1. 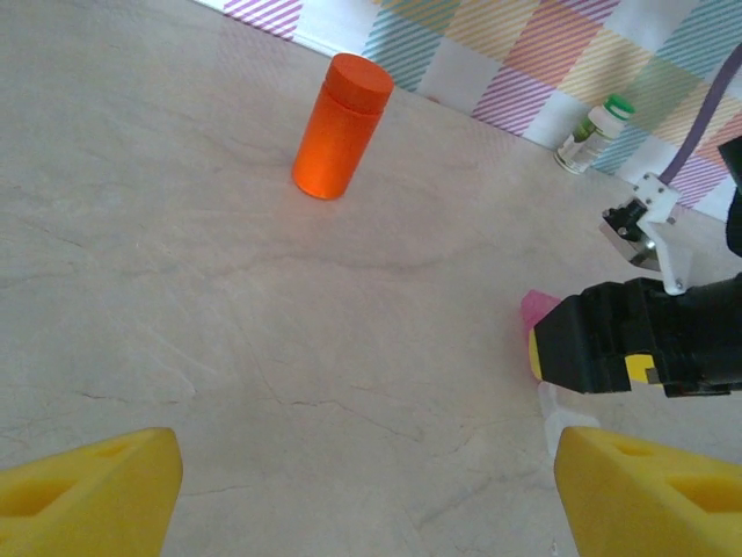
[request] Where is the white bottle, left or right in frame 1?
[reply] Right.
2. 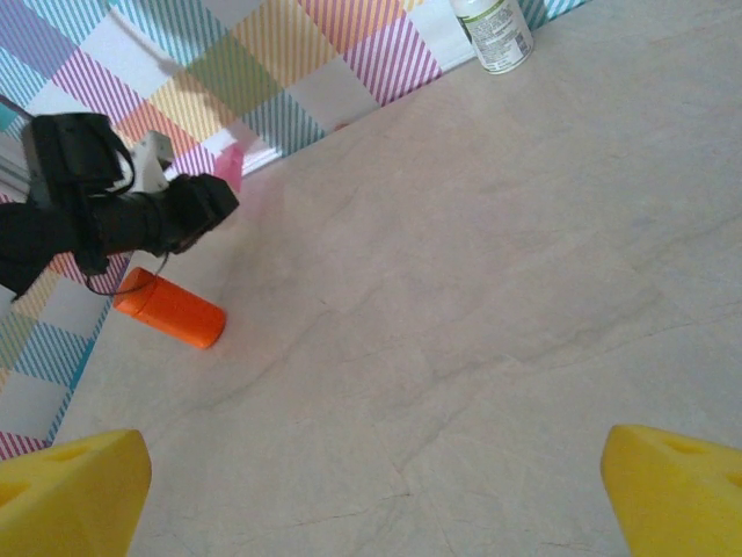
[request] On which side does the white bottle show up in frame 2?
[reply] Right.
